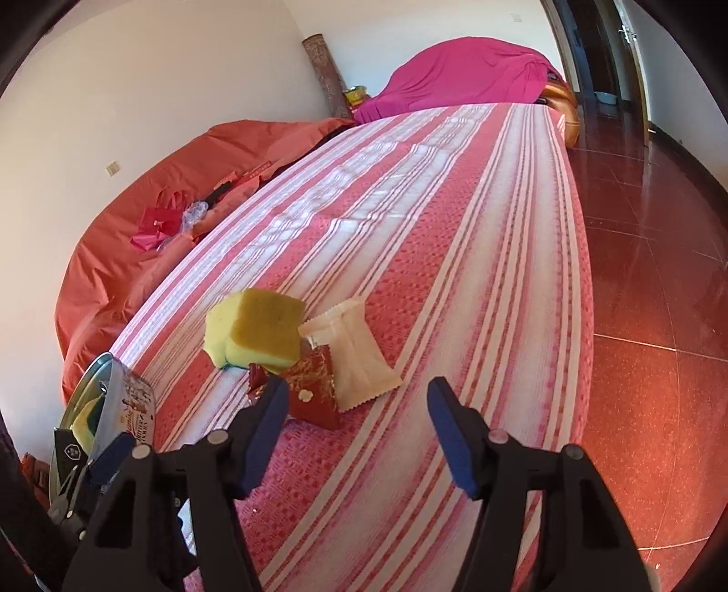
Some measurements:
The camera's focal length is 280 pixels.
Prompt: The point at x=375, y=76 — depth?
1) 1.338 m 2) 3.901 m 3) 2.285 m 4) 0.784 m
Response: 3) 2.285 m

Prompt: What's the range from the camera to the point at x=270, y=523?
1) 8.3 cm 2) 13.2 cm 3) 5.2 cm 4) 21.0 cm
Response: 2) 13.2 cm

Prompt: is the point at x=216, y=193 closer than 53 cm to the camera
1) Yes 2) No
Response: 2) No

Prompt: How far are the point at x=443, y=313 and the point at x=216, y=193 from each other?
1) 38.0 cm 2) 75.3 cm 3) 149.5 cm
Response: 3) 149.5 cm

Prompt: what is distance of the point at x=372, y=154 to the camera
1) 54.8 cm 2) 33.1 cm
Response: 1) 54.8 cm

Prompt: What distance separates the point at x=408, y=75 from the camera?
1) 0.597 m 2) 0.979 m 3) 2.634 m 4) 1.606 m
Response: 4) 1.606 m

